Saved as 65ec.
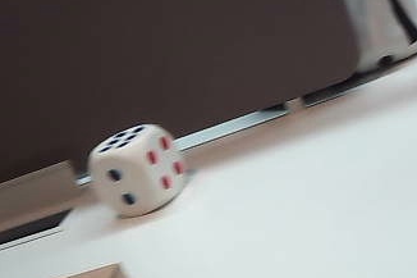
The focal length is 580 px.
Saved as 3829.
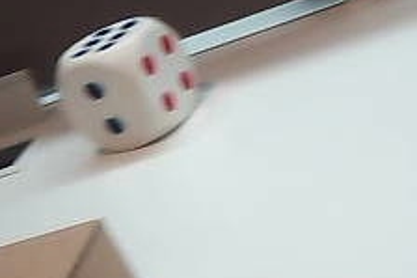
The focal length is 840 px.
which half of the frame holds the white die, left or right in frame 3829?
Left
